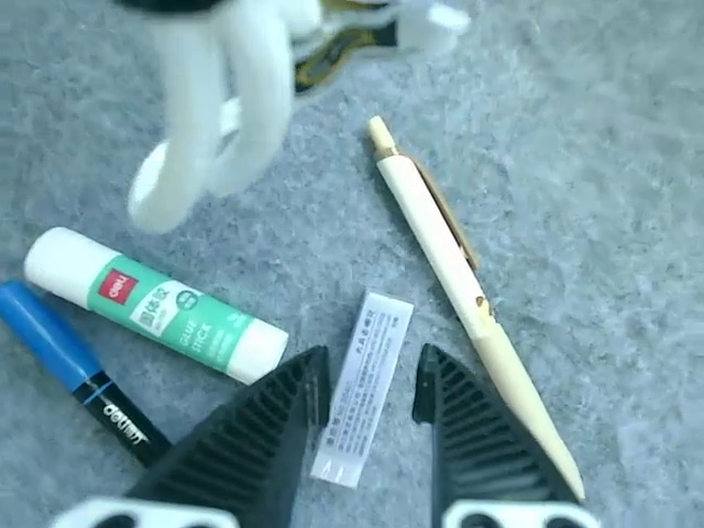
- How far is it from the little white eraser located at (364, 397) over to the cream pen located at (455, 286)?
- I'd say 45 mm.
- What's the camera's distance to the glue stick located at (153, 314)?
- 150 mm from the camera.
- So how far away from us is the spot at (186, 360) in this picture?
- About 168 mm.
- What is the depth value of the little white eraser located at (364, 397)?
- Around 154 mm.
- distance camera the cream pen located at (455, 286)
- About 158 mm.
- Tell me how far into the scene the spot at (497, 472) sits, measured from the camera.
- 84 mm, roughly.
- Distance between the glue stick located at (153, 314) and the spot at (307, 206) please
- My estimate is 59 mm.
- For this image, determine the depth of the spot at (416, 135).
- The camera is 166 mm from the spot at (416, 135).
